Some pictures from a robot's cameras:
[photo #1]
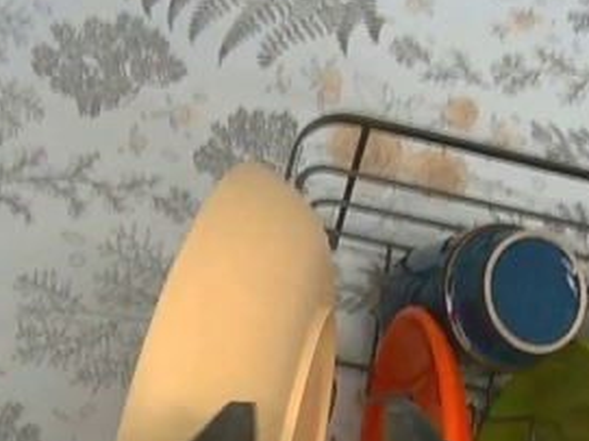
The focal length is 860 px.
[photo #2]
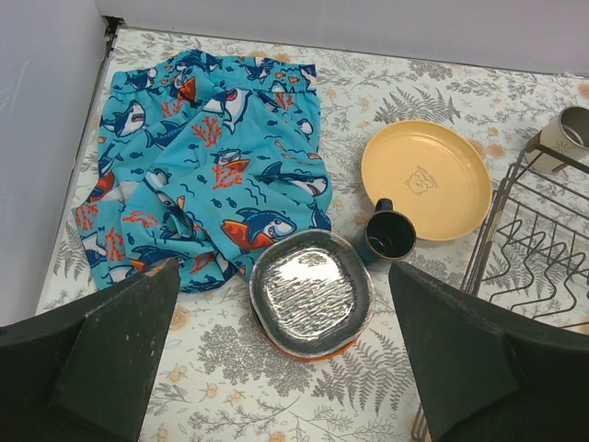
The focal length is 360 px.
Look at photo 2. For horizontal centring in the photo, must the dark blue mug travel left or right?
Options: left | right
left
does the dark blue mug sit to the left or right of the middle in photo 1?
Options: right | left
right
